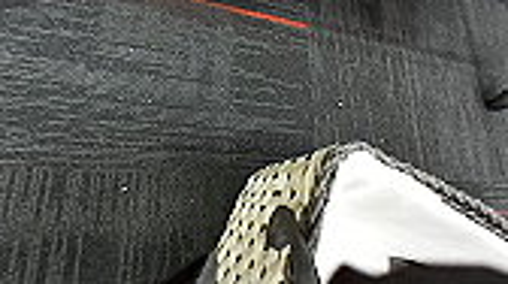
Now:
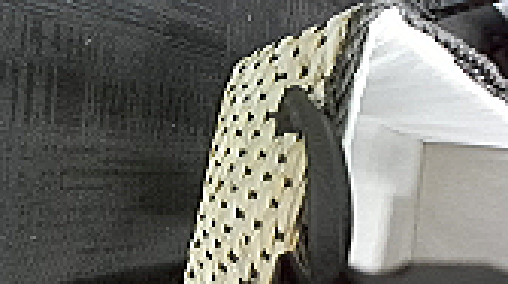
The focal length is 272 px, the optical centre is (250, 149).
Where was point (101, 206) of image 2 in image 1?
out of view
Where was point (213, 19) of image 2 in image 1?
[296, 119]
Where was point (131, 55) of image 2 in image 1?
[185, 194]
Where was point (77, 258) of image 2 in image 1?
out of view
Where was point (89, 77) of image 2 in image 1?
[125, 240]
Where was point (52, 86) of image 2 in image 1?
[73, 266]
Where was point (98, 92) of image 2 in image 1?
[138, 261]
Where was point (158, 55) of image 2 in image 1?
[223, 185]
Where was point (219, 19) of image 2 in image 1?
[303, 119]
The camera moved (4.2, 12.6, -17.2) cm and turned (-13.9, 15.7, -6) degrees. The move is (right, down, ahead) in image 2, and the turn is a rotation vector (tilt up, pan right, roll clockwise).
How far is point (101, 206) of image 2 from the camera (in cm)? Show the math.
In image 1: out of view, so can't triangulate
Depth by eye ≈ 43.9 cm
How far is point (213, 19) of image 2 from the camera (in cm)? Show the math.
In image 1: (296, 119)
Lens distortion: small
Without the rotation = (296, 119) rotated by (13.9, -15.7, 6) degrees = (228, 51)
Parallax in y = 51 − 19 = 32 px
Pixels from centre = 51 − 149 = -98 px
Depth = (focal length × move down − pixels from centre × move ahead) ÷ parallax = (272 × 12.6 − (-98) × (-17.2)) ÷ 32 = (3427.2 − 1685.6) ÷ 32 = 1741.6 ÷ 32 = 54.4 cm
